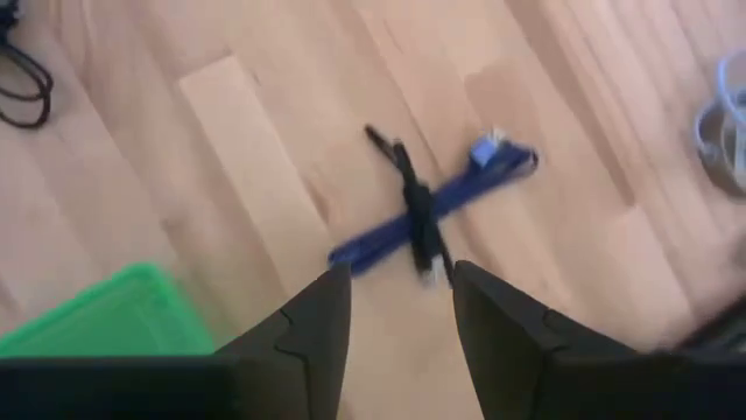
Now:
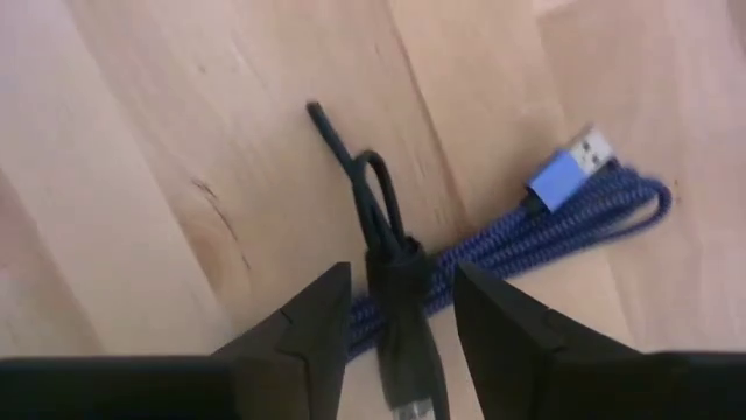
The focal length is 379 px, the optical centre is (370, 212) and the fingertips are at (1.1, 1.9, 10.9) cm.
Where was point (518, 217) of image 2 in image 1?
[467, 171]
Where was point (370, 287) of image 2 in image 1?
[404, 203]
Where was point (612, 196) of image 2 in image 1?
[509, 156]
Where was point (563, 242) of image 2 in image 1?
[491, 181]
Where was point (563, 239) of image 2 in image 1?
[491, 180]
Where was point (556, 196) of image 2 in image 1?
[484, 160]
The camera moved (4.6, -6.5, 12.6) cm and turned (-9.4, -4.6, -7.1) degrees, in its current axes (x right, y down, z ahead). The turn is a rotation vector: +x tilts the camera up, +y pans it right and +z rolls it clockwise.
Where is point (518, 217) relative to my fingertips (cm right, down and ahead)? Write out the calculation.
In image 1: (467, 171)
Lens distortion: small
With the camera's turn undone = (467, 171) rotated by (9.4, 4.6, 7.1) degrees = (512, 120)
Shift in y = 120 - 217 = -97 px
Pixels from centre = 120 - 212 = -92 px
Depth = (focal length · move down - pixels from centre · move ahead) / shift = (379 · (-6.5) - (-92) · 12.6) / (-97) = (-2463.5 - (-1159.2)) / (-97) = -1304.3 / (-97) = 13.4 cm
Right of the camera = (x - centre x) · depth / focal length = (518 - 370) · 13.4 / 379 = 5.2 cm
Down from the camera = (y - centre y) · depth / focal length = (217 - 212) · 13.4 / 379 = 0.2 cm
Offset = (right, down, depth) - fingertips = (5.2, 0.2, 13.4) - (1.1, 1.9, 10.9) = (4.1, -1.7, 2.5) cm
Between the fingers? no
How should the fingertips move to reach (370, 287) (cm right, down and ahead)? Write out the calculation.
In image 1: (404, 203)
Lens distortion: small
With the camera's turn undone = (404, 203) rotated by (9.4, 4.6, 7.1) degrees = (441, 146)
Shift in y = 146 - 287 = -141 px
Pixels from centre = 146 - 212 = -66 px
Depth = (focal length · move down - pixels from centre · move ahead) / shift = (379 · (-6.5) - (-66) · 12.6) / (-141) = (-2463.5 - (-831.6)) / (-141) = -1631.9 / (-141) = 11.6 cm
Right of the camera = (x - centre x) · depth / focal length = (370 - 370) · 11.6 / 379 = 0.0 cm
Down from the camera = (y - centre y) · depth / focal length = (287 - 212) · 11.6 / 379 = 2.3 cm
Offset = (right, down, depth) - fingertips = (0.0, 2.3, 11.6) - (1.1, 1.9, 10.9) = (-1.1, 0.4, 0.7) cm
Between the fingers? yes
